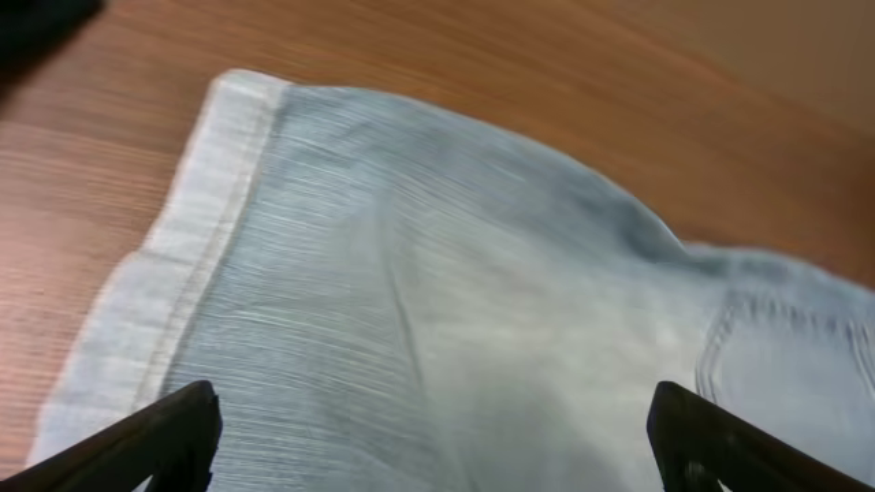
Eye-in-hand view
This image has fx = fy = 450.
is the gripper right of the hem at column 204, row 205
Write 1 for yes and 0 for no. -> 1
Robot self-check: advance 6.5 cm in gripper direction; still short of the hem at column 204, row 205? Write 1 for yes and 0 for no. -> 1
